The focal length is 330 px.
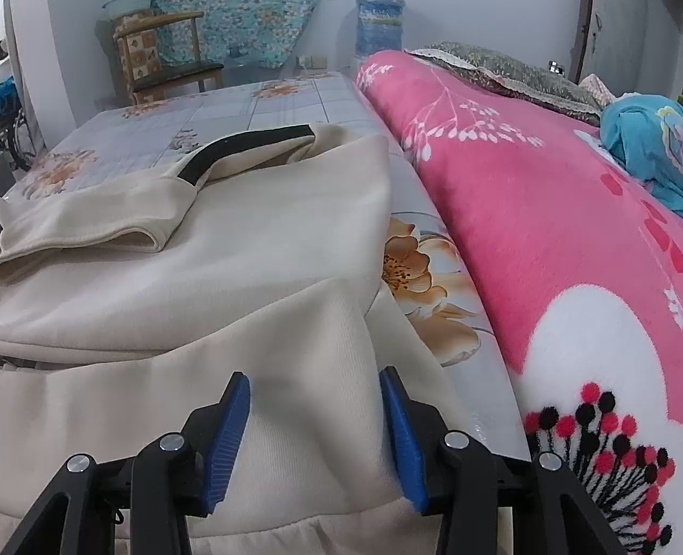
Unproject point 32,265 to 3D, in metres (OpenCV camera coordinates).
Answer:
(-0.242, -0.015, 0.177)

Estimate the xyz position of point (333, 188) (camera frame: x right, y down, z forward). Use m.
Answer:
(-0.004, -0.061, 0.221)

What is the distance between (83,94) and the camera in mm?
1163

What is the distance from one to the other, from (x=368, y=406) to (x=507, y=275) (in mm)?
131

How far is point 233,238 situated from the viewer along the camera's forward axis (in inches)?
7.22

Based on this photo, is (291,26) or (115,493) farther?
(291,26)

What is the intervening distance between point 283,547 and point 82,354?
132 millimetres

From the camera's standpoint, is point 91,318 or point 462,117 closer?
point 91,318

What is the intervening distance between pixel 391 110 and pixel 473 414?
432mm

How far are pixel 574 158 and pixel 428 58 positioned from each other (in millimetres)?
455

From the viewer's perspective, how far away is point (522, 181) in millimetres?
240

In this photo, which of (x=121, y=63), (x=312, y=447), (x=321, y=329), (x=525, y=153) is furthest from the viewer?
(x=121, y=63)

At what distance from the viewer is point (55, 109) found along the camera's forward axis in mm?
1061

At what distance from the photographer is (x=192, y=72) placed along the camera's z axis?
110.7cm

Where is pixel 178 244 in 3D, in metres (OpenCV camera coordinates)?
(-0.101, -0.022, 0.189)

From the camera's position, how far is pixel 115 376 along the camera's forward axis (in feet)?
0.405

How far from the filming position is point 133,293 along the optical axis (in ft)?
0.473

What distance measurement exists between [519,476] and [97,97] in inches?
85.23

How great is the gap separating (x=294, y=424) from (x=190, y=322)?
68 millimetres

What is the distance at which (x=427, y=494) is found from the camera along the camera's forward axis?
0.062m

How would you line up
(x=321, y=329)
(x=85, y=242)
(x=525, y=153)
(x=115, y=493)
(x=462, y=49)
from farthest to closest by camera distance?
(x=462, y=49) → (x=525, y=153) → (x=85, y=242) → (x=321, y=329) → (x=115, y=493)

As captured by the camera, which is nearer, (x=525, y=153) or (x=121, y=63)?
(x=525, y=153)

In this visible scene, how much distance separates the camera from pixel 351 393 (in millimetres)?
107
